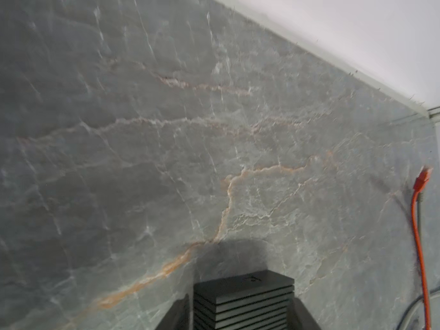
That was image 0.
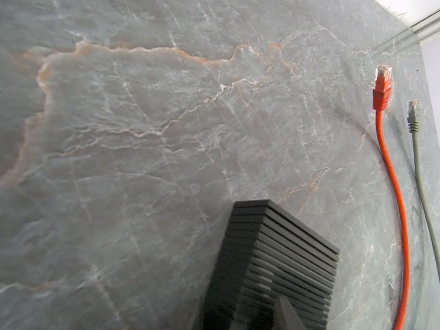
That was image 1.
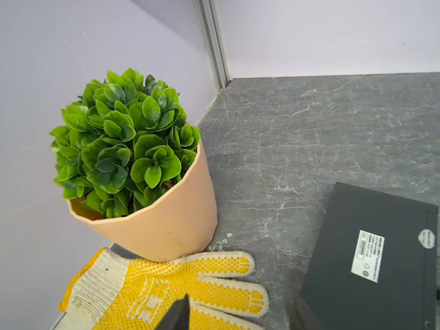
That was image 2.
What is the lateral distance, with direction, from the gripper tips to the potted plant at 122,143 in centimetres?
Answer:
For the potted plant at 122,143: 9.0 cm to the left.
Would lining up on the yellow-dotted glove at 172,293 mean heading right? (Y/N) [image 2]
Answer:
N.
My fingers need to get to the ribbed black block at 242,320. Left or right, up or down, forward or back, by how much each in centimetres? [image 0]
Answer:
To get to the ribbed black block at 242,320: 0.6 cm to the right, 3.2 cm down and 1.9 cm forward.
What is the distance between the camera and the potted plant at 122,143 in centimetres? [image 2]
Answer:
Somewhere near 17.8 cm.
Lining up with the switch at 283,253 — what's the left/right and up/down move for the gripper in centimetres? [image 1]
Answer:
Slide 2.4 cm to the right and 1.7 cm up.
